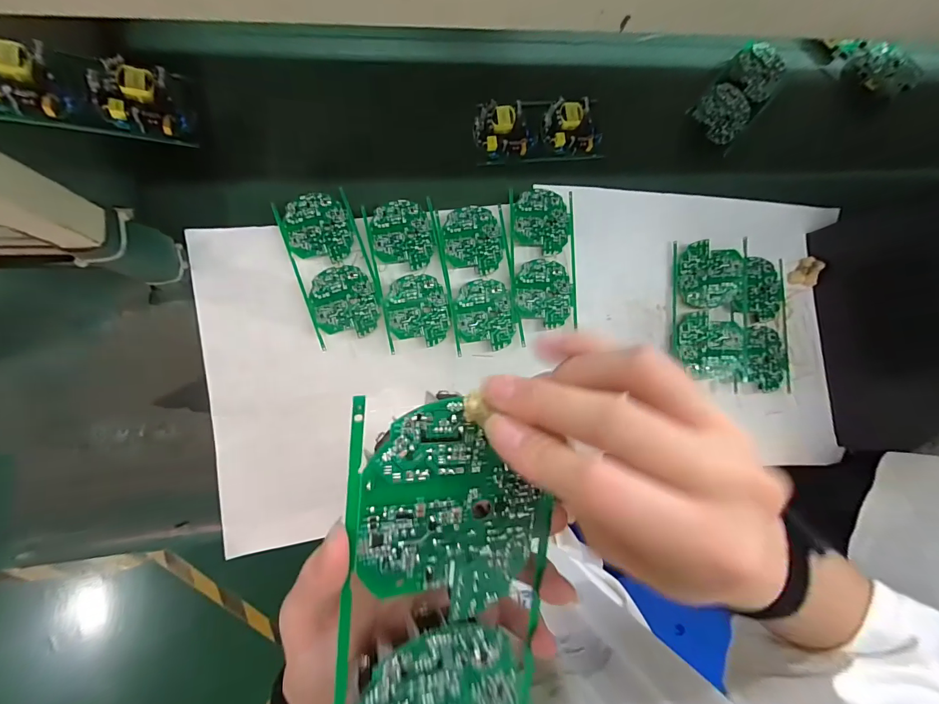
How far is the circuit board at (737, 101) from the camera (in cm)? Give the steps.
Opposite edges: (777, 51), (704, 135)
Real size: about 18.1 cm
Size in the image = sqrt((777 - 704)^2 + (135 - 51)^2) = 111 px
Focal length: about 390 px
Distance from the camera = focal length * real size / size in the image = 390 * 18.1 / 111 = 63.6 cm
